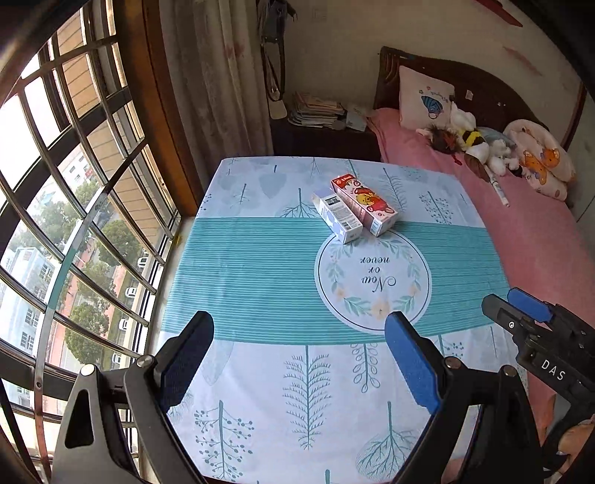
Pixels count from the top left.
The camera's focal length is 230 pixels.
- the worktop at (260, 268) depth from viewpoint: 36 centimetres
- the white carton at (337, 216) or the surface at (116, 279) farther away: the surface at (116, 279)
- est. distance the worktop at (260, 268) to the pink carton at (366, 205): 21 centimetres
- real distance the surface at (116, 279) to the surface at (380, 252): 66 centimetres
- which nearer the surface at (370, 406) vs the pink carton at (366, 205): the surface at (370, 406)
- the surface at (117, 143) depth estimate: 44 centimetres
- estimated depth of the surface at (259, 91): 78 centimetres
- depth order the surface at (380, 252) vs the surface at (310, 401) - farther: the surface at (380, 252)
